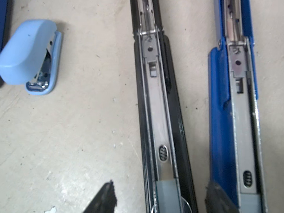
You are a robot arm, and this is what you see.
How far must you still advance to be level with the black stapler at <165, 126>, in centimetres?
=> 4.1 cm
